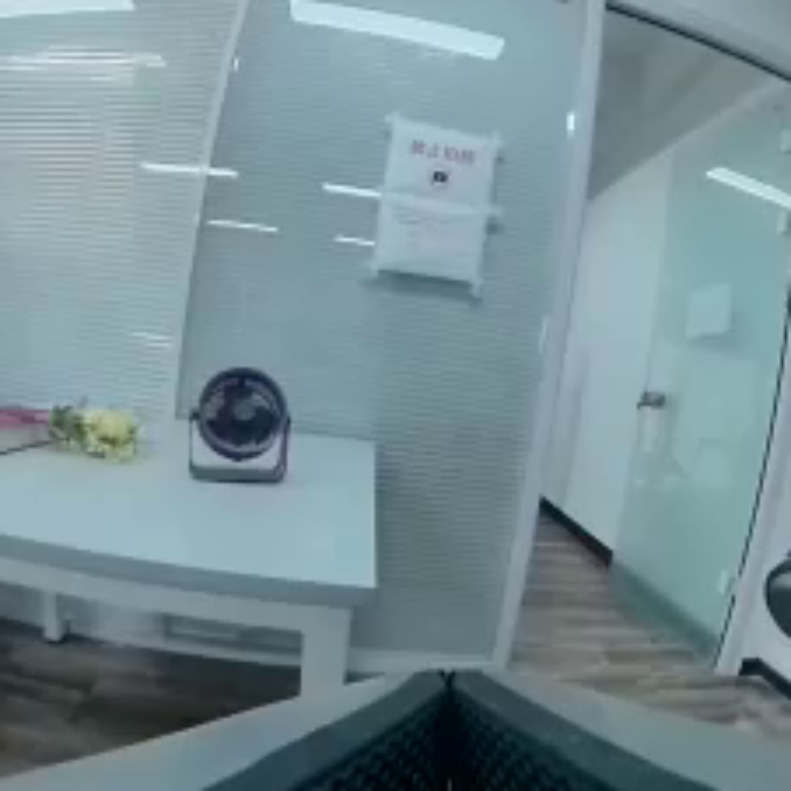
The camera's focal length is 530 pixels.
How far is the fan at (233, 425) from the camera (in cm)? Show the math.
Real size ≈ 16.8 cm
Edges: (190, 425), (288, 425)
Size in the image = 288 - 190 = 98 px
Depth = focal length · real size / size in the image = 530 · 16.8 / 98 = 90.9 cm
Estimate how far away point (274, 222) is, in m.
1.465
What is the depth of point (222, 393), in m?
0.876
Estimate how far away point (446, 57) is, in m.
1.479
